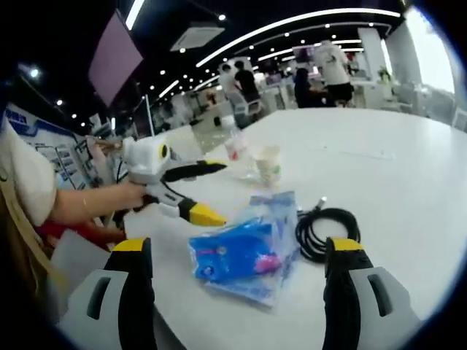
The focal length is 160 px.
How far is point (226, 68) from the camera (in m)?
3.099
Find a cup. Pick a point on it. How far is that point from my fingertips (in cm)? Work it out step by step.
Where the fingertips would meet: pixel (249, 235), depth ~ 12.8 cm
Cup: pixel (266, 157), depth ~ 35.7 cm
Forward = object depth - fingertip depth = 35.7 - 12.8 = 22.9 cm
Right of the fingertips ~ 5.9 cm
Down from the fingertips ~ -9.1 cm
Total distance = sqrt(forward**2 + right**2 + down**2) = sqrt(22.9**2 + 5.9**2 + (-9.1)**2) = 25.3 cm
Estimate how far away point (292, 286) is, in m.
0.160
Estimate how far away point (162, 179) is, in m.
0.245
